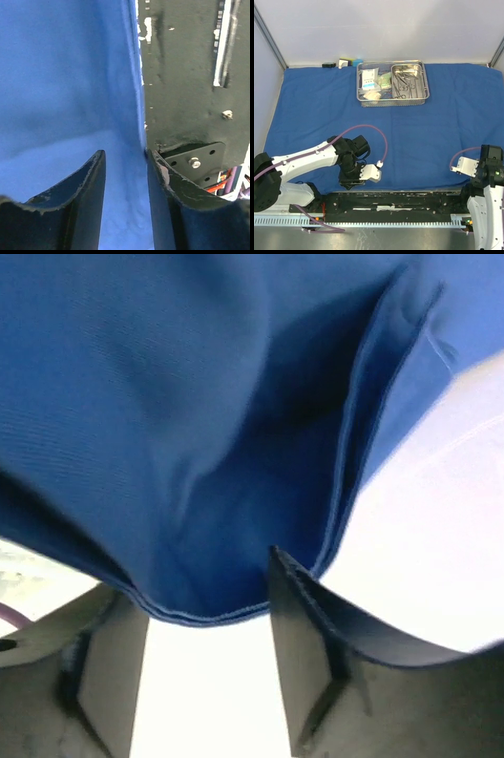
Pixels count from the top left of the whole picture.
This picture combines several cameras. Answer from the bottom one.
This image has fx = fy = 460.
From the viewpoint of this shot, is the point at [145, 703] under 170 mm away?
no

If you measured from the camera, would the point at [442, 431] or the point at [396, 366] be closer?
the point at [396, 366]

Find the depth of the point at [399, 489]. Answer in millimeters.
335 mm

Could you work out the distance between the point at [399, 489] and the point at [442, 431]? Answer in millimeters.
52 mm

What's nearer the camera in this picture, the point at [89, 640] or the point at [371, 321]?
the point at [89, 640]

